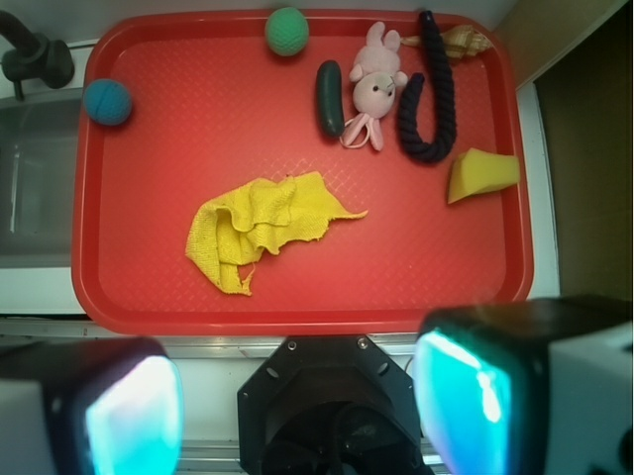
[request] Locate a yellow cloth with one point.
[reply] (x=256, y=231)
